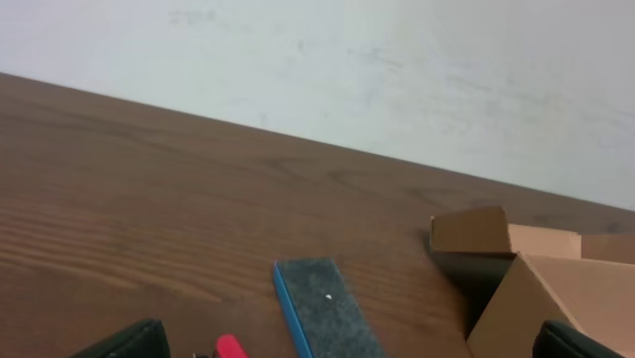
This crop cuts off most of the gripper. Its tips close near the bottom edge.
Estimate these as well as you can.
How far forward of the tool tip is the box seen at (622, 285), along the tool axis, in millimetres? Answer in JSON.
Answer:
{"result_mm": 190}
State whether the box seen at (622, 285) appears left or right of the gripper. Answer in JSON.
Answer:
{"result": "right"}
